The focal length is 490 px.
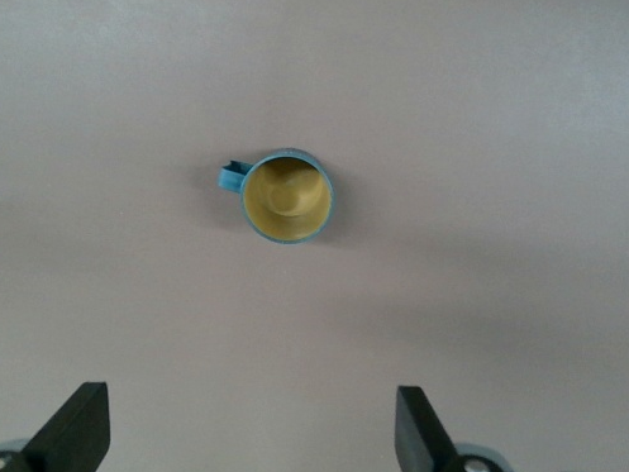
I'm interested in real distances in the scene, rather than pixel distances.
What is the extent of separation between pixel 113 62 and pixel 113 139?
0.262 ft

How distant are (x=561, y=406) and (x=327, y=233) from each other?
35.5 cm

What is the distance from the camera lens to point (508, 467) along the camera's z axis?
62.6 centimetres

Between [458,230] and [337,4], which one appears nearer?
[337,4]

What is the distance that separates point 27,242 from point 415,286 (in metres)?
0.444

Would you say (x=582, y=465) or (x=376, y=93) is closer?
(x=376, y=93)

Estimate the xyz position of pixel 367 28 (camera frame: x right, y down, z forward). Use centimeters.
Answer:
(5.3, -20.9, 48.8)

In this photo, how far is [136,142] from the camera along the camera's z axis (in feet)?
1.683

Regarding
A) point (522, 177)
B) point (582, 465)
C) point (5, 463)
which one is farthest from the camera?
point (582, 465)

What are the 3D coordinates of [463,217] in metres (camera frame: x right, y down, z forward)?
(0.162, -0.021, 0.542)

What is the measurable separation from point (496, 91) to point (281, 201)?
0.251 metres

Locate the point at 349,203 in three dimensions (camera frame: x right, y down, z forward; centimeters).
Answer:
(3.8, -3.6, 53.5)

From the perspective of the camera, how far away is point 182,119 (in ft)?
1.665

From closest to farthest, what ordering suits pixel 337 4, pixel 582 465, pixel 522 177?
pixel 337 4 → pixel 522 177 → pixel 582 465

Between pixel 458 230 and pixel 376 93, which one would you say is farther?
pixel 458 230

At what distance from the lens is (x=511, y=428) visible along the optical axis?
0.612m

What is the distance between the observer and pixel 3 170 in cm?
51.7

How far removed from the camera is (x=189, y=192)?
0.528 meters

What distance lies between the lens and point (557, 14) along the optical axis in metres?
0.489

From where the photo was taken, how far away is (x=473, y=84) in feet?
1.656

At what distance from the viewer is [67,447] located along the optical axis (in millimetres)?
121

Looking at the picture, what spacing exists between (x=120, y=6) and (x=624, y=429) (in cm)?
74.9

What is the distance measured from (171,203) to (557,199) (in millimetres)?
419
